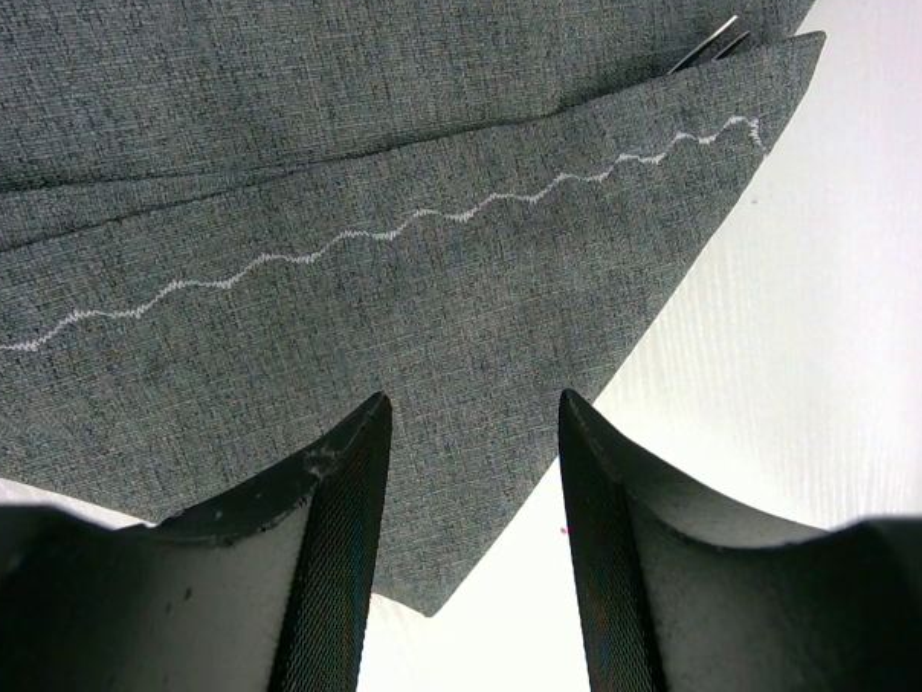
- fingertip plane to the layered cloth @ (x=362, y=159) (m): 0.061
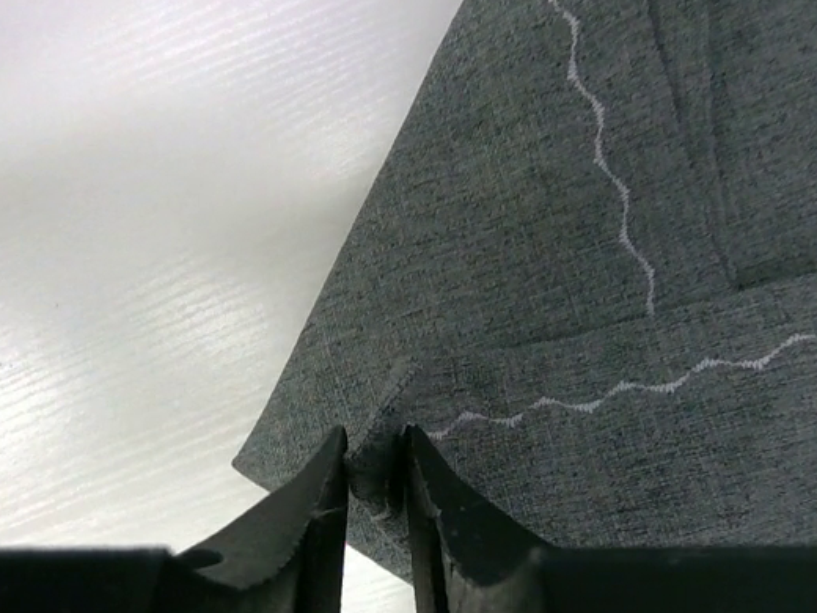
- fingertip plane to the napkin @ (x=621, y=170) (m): 0.068
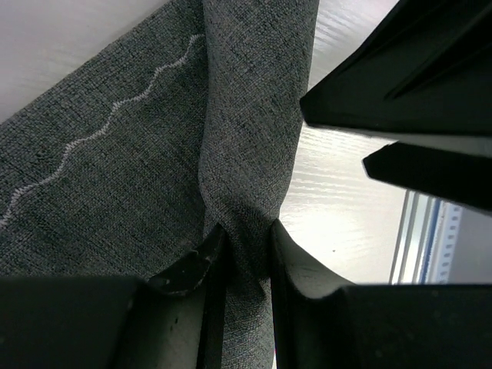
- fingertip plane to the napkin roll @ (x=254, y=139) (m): 0.014
